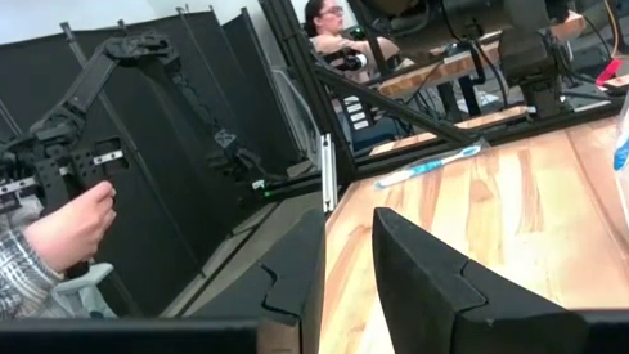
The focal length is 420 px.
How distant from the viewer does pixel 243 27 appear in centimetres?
351.2

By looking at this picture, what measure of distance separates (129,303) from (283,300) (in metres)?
2.69

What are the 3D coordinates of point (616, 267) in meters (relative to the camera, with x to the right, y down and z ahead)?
(0.258, 0.077, 0.356)

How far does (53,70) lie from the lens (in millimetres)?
2303

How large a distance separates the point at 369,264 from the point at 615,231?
259mm

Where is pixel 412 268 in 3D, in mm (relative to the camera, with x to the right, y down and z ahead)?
(18, 17, 77)

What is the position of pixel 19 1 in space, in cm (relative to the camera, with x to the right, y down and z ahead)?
(-204.7, -121.5, 283.3)

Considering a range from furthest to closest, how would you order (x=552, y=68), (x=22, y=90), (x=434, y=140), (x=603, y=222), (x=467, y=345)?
(x=22, y=90) > (x=434, y=140) > (x=552, y=68) > (x=603, y=222) > (x=467, y=345)

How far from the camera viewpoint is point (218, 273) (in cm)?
302.8

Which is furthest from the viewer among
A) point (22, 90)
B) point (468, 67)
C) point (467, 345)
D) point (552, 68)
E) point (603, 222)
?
point (22, 90)

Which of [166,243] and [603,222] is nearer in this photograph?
[603,222]

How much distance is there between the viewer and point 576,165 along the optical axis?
53.3 cm

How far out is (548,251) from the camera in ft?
1.34

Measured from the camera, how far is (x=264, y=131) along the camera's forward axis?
3.65m

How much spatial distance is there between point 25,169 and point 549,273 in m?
0.61

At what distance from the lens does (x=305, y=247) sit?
0.08 metres

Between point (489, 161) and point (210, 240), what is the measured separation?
2.71 m

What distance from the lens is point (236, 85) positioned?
353.6 centimetres

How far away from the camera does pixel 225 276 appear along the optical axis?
114.76 inches

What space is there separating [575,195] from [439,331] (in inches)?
19.51

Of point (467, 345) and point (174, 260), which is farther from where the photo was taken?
point (174, 260)

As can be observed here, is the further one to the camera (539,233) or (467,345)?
(539,233)

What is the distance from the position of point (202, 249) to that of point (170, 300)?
44.6cm
